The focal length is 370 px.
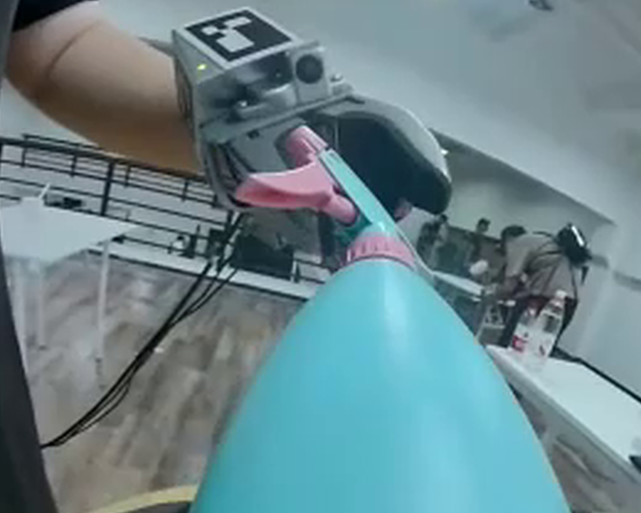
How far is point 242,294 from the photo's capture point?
174.51 inches

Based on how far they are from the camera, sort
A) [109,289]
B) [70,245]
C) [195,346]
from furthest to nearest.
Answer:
[109,289], [195,346], [70,245]

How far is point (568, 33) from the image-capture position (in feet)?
12.394

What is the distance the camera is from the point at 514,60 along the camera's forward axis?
460.9cm

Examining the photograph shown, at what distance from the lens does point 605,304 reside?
5570 mm

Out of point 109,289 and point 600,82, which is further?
point 600,82

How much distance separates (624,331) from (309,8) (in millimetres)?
6869

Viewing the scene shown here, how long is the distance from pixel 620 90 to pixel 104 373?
6712 millimetres

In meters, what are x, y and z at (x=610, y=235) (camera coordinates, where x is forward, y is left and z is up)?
(5.585, -5.177, 0.571)

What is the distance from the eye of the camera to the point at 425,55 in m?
4.560

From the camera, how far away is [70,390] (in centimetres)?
196.3

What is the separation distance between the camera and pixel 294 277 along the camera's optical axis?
17.829ft

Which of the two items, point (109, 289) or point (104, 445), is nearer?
point (104, 445)

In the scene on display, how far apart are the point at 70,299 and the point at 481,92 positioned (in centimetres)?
532.0

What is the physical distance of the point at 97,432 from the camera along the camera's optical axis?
173.2 centimetres

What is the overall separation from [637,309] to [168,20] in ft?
26.384

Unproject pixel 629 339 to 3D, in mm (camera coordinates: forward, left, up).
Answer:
(4871, -5193, -1236)

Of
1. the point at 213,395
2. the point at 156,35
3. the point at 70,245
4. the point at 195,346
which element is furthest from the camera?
the point at 156,35

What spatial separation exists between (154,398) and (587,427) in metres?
2.287

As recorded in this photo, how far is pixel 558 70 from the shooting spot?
180.58 inches

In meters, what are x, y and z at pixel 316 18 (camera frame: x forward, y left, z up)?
(4.359, 0.123, 2.912)

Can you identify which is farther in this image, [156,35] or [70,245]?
[156,35]

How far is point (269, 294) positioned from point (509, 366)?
3533mm
